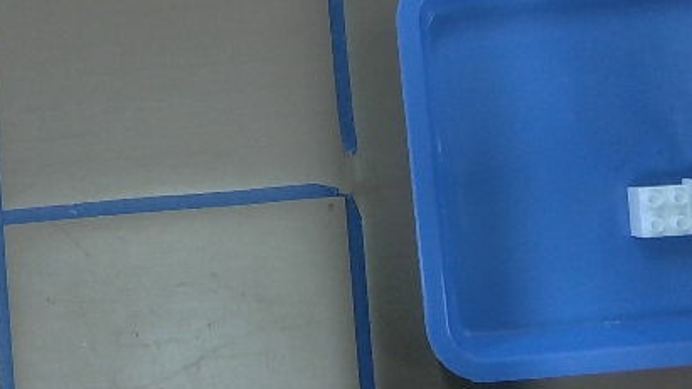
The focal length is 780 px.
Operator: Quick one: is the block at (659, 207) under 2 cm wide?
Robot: no
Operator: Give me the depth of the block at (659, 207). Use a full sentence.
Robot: The estimated depth of the block at (659, 207) from the camera is 49.7 cm.
